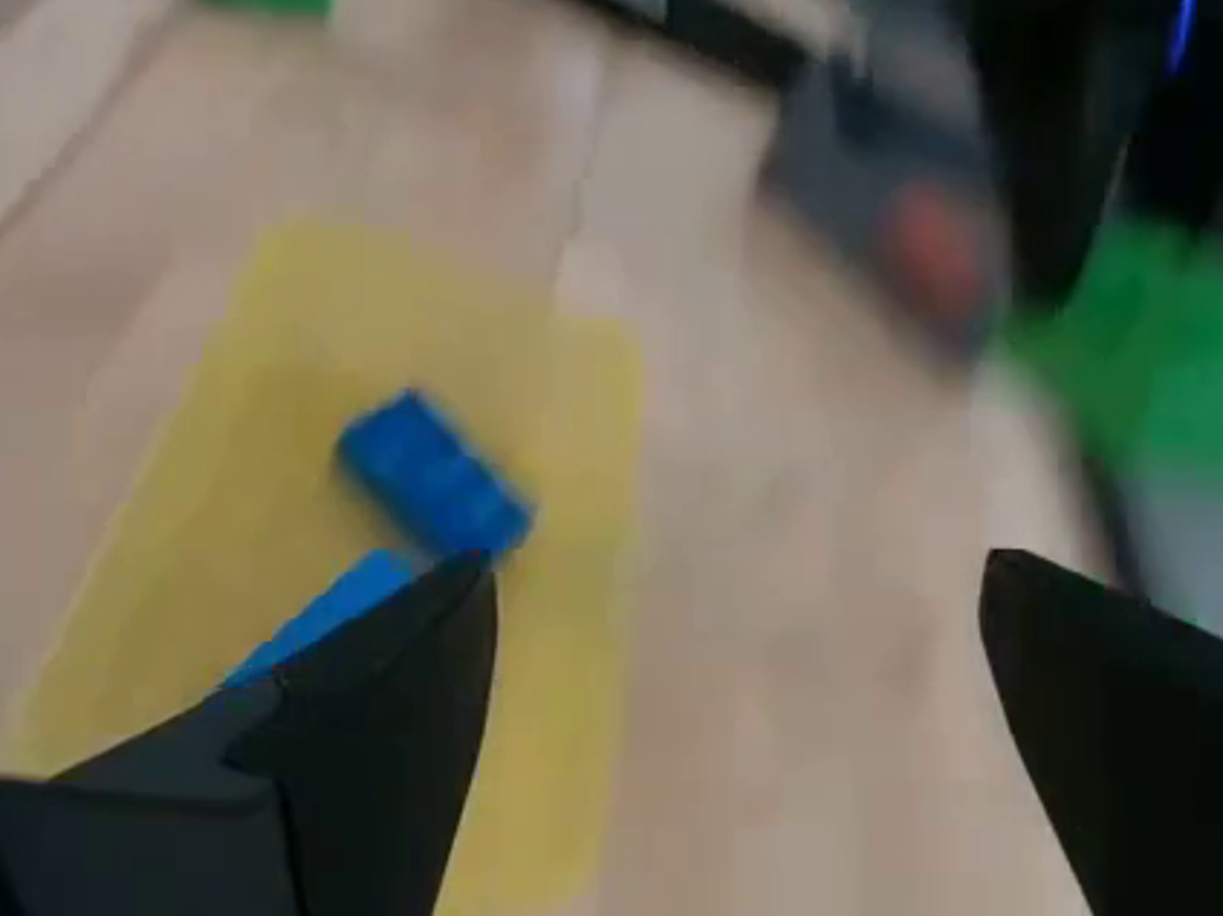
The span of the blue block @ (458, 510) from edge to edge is 3.2 centimetres.
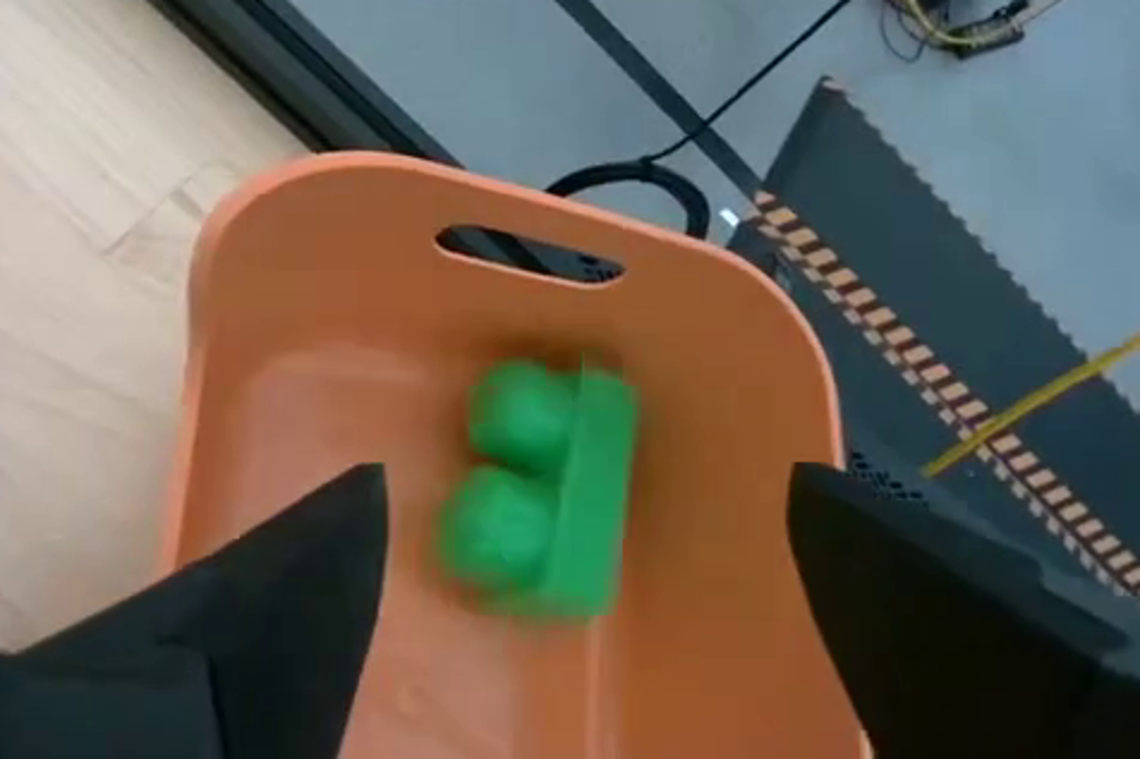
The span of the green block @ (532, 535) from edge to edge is 4.1 centimetres.
